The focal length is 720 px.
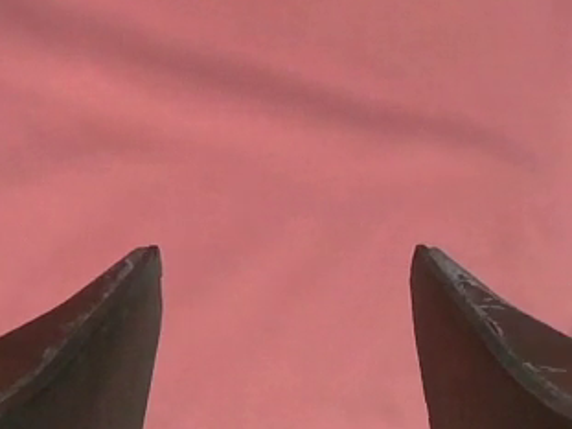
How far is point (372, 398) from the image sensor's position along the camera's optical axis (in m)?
0.322

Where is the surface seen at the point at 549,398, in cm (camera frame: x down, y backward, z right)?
(1.8, -7.2, 2.6)

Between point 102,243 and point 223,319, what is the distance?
0.192 feet

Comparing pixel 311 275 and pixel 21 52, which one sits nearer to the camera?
pixel 21 52

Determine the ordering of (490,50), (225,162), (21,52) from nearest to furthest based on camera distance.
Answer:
1. (21,52)
2. (225,162)
3. (490,50)

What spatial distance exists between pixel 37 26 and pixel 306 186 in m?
0.113

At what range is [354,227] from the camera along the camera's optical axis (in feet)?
0.941

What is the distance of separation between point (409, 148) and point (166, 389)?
0.437 feet

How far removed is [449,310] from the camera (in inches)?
4.39

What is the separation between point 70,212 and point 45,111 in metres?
0.034

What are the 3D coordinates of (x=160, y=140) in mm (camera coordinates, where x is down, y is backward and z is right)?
(-25, -233, -41)

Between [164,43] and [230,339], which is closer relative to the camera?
[164,43]

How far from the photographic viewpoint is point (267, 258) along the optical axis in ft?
0.887

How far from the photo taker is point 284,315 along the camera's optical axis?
0.283m

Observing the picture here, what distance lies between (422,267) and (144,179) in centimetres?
12.5

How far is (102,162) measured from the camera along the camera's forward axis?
0.739 ft

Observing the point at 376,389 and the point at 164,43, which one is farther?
the point at 376,389

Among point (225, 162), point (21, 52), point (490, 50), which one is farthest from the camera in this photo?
point (490, 50)

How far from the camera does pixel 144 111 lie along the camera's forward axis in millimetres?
226

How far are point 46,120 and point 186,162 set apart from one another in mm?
49

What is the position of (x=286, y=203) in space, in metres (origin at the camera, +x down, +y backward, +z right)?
(-0.005, -0.266, 0.000)

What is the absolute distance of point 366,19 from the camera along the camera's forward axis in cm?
25.8

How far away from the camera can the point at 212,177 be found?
247 millimetres
